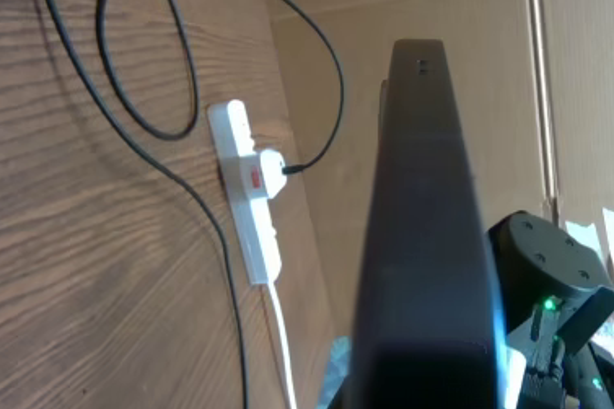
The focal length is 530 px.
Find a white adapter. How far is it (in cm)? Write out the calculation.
Location: (254, 178)
Endpoints: (235, 99), (279, 273)
Span in pixels = √((279 − 235)² + (273 − 99)²) = 179 px
Actual span ≈ 20.6 cm
Distance = focal length × actual span ÷ span in pixels = 530 × 20.6 ÷ 179 = 61.0 cm
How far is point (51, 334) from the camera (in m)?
0.287
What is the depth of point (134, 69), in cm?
41.8
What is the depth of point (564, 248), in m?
0.286
